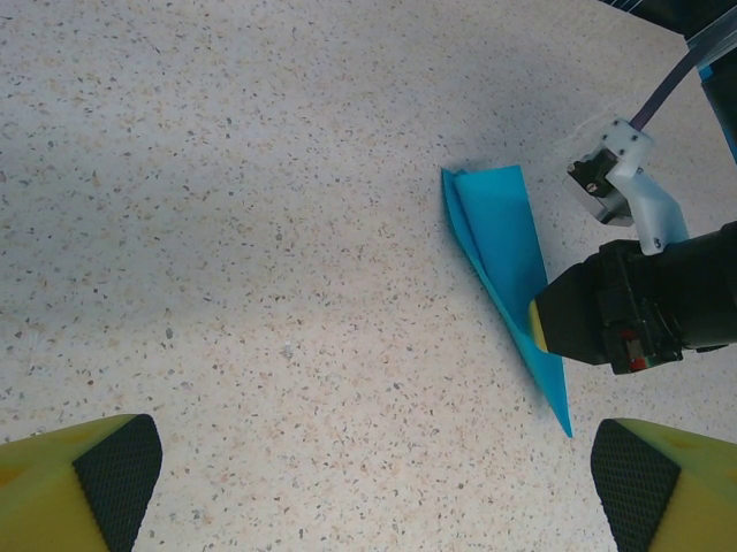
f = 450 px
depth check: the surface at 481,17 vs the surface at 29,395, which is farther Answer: The surface at 481,17
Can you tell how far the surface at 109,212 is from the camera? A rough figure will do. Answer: 0.24 m
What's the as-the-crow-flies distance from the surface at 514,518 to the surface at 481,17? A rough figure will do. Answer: 0.45 m
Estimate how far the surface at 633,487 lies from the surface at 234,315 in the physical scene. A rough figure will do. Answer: 0.21 m
